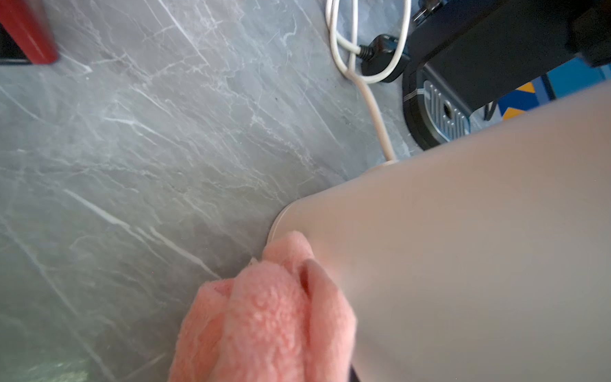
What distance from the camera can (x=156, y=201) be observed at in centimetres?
12.7

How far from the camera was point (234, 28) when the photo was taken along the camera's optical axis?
18.8 centimetres

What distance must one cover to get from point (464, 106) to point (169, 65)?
1.228 ft

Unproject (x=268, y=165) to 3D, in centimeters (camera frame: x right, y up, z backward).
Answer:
(-2.9, 1.8, -17.3)

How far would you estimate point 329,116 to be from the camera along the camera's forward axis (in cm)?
22.3

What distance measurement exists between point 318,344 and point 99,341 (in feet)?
0.355

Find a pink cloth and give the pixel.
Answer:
[265,329]

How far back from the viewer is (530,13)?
0.803ft

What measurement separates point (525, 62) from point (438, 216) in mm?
330

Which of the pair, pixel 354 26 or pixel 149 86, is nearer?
pixel 149 86

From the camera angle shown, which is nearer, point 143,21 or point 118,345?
point 118,345

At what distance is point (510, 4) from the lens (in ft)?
0.797

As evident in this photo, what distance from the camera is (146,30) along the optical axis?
0.148m

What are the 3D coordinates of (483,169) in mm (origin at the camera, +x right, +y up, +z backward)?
(55, 6, -74)

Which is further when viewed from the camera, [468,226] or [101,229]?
[101,229]

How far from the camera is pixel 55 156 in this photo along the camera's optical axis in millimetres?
108

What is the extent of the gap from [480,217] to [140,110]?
0.172 meters

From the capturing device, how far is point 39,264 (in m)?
0.097
